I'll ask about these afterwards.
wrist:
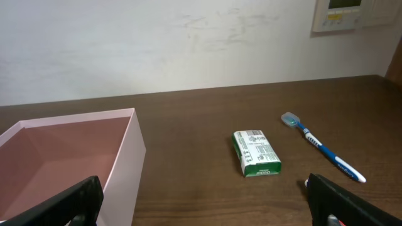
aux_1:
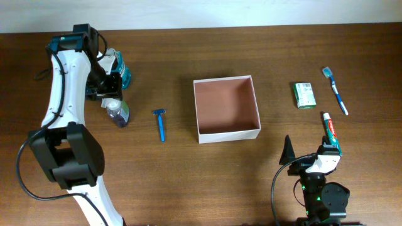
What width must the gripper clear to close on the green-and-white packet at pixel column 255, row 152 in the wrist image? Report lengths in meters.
0.057
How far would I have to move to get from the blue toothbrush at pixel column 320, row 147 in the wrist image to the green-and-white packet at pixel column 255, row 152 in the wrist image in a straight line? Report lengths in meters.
0.121
